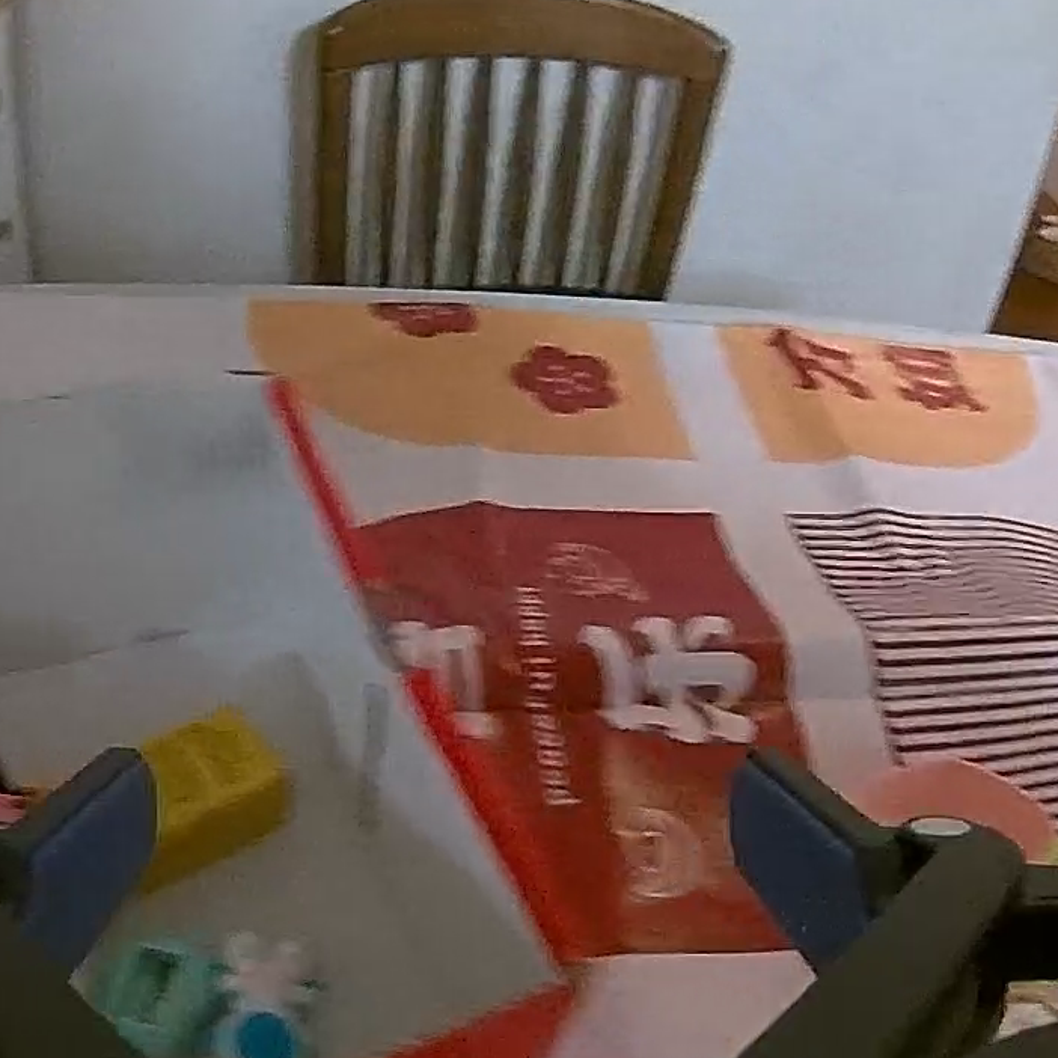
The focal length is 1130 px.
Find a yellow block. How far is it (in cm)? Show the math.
Location: (217, 773)
Edges: (167, 731), (225, 856)
Size in the image = sqrt((225 - 167)^2 + (856 - 731)^2) = 138 px
Physical size: about 4.2 cm
Distance from the camera = focal length * physical size / size in the image = 1130 * 4.2 / 138 = 34.4 cm
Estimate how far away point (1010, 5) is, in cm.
115.3
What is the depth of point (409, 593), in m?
0.43
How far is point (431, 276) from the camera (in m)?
1.25
